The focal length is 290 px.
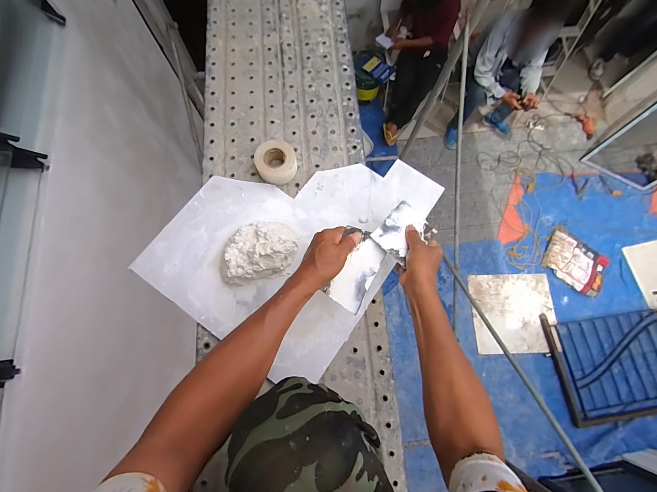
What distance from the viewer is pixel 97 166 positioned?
4.114 ft

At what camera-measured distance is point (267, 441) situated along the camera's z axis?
0.23 m

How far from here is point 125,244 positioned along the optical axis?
129.4 cm

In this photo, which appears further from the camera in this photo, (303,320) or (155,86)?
(155,86)

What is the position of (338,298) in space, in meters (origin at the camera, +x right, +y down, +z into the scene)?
(0.018, 0.095, 0.517)

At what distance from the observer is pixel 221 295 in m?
0.67

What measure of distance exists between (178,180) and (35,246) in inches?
47.03

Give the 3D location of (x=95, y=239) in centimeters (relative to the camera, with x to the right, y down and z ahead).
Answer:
(-93.3, -2.7, 115.6)

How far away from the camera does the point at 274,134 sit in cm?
81.6

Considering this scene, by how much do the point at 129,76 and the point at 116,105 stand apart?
42.7cm

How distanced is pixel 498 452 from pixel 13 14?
6.062ft

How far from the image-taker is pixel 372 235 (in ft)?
1.72

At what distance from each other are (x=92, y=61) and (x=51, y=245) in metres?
0.97

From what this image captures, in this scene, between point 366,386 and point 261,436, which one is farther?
point 366,386

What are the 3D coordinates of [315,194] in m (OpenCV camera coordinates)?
(-0.034, -0.133, 0.749)

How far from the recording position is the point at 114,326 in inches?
45.37

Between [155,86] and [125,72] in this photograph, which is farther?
[155,86]

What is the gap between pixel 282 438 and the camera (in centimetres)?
23.3

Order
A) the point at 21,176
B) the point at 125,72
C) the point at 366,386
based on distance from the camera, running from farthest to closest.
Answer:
the point at 125,72
the point at 21,176
the point at 366,386

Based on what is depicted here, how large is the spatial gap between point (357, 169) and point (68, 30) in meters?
1.50

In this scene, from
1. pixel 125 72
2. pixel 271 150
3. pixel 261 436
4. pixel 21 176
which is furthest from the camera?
pixel 125 72

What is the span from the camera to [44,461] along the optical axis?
33.69 inches

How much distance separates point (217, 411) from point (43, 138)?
1.28 metres
